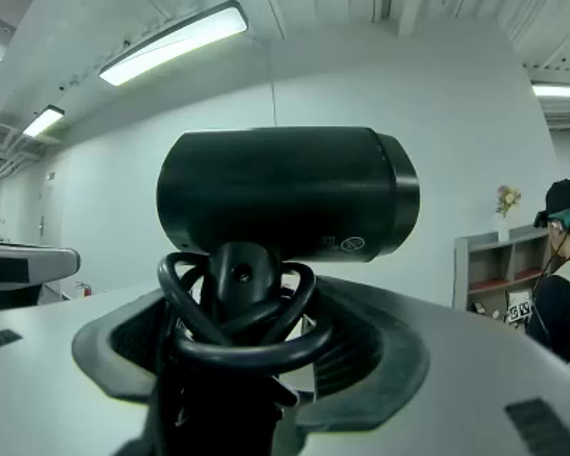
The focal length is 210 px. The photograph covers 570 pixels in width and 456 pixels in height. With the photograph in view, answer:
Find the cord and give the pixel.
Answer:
(244,320)

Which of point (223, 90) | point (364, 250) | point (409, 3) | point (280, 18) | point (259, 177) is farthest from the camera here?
point (223, 90)

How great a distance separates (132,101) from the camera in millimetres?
1588

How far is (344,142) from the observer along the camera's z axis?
3.62 inches

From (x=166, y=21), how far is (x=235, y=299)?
5.813ft

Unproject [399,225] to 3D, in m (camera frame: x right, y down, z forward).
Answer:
(0.054, 0.000, 0.097)

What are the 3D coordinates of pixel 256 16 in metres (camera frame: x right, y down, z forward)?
(-0.148, -1.413, 0.954)

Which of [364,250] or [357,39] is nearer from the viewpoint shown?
[364,250]

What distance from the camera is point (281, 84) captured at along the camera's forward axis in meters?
1.229

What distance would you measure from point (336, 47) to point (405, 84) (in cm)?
54.8

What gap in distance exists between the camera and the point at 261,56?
4.088 ft

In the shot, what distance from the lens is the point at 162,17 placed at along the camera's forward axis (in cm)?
79.8

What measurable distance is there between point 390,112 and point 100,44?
2223 millimetres

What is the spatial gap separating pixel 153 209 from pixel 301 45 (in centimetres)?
176.1

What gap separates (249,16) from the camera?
3.103 ft

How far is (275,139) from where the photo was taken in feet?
0.294

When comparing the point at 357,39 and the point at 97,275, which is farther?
the point at 97,275

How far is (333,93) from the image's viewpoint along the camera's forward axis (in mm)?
1156
